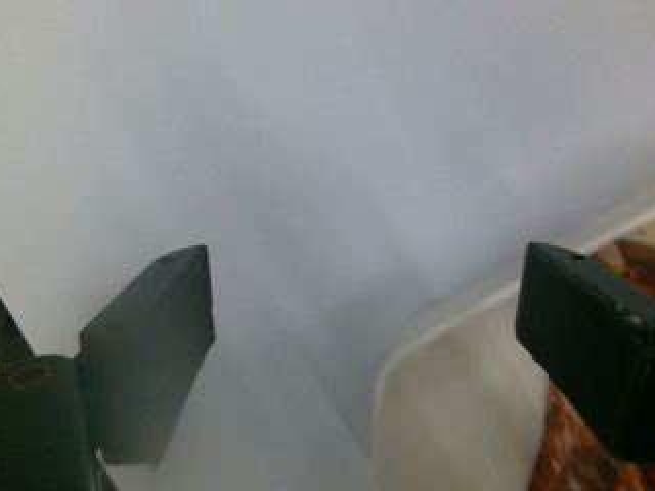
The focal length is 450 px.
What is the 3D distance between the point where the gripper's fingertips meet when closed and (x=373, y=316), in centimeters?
10.6

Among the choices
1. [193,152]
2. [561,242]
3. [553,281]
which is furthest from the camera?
[193,152]

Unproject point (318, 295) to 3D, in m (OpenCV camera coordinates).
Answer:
(-0.004, 0.024, 0.215)

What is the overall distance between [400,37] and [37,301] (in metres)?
0.22

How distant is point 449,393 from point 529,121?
0.429 ft

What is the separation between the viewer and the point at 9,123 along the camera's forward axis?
0.721 ft

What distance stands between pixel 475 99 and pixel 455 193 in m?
0.04

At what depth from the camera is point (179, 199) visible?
0.709 feet

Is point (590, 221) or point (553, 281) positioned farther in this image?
point (590, 221)

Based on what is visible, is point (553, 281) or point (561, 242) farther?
point (561, 242)

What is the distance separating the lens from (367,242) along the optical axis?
21.0 centimetres

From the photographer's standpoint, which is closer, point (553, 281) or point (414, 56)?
point (553, 281)

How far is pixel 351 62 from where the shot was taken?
20.0 centimetres

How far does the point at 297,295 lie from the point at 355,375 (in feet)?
0.16

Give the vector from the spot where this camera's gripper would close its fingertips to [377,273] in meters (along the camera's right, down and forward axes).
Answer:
(0.015, 0.007, 0.099)

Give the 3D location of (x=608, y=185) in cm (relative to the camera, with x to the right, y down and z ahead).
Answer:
(12.5, -2.7, 19.7)

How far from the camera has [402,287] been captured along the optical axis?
0.692ft

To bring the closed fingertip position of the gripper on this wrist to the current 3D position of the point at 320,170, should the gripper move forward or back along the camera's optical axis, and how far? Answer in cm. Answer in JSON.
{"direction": "forward", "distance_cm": 9.5}

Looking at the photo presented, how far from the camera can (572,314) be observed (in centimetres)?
8.2

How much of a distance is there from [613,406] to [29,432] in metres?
0.08

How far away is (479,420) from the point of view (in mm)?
213

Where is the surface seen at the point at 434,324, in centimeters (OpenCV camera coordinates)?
(5.0, 3.7, 20.7)

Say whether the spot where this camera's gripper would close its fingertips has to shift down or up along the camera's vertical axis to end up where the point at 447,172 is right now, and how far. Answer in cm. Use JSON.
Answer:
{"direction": "up", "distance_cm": 3.9}

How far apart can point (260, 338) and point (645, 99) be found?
205mm

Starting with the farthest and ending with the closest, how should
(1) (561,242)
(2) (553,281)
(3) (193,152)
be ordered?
(3) (193,152), (1) (561,242), (2) (553,281)

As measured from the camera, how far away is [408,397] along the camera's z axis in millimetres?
215

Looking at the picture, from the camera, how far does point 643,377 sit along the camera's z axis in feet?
0.22
